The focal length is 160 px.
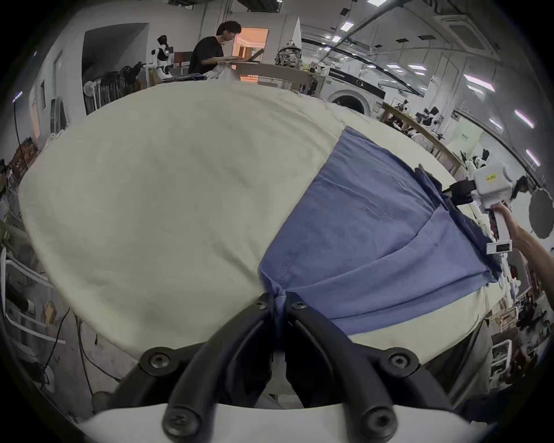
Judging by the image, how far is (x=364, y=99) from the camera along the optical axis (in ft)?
3.610

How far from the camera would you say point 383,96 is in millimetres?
1024

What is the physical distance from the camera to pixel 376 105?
3.630ft

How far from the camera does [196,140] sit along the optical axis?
0.673ft

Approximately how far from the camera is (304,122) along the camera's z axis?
31.8 centimetres

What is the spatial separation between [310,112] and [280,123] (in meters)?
0.170

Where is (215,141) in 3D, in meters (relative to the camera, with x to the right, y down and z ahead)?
(-0.089, -0.116, 0.208)

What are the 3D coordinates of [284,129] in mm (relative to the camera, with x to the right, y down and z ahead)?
(14, -170, 272)

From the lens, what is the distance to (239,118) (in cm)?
26.2

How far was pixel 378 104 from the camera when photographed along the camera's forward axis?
109.1 cm

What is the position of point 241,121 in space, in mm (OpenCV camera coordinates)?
(-63, -180, 255)

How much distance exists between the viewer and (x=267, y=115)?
0.294m

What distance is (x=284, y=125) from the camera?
0.284 m
